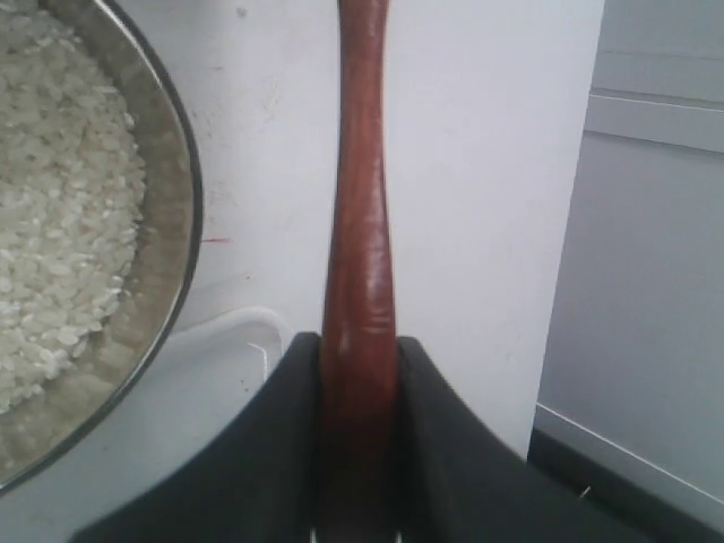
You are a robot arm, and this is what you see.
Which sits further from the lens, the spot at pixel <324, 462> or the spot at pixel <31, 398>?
spot at pixel <31, 398>
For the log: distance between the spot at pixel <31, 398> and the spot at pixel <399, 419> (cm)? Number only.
11.3
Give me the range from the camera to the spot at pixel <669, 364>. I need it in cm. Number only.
90.9
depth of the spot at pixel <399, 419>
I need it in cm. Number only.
8.8
